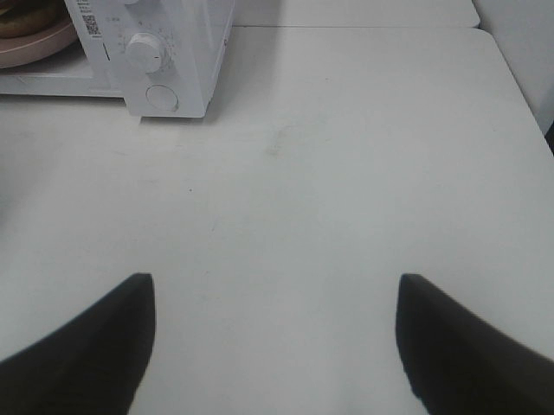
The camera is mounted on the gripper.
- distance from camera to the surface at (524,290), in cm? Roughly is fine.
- About 38 centimeters from the camera.
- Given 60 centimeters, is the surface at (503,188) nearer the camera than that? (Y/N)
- Y
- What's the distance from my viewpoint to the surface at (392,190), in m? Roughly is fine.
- It's roughly 0.46 meters from the lens.
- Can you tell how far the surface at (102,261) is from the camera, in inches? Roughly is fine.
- The surface at (102,261) sits about 16 inches away.
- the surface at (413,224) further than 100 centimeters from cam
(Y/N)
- N
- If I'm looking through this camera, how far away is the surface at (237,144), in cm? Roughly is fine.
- Approximately 51 centimeters.
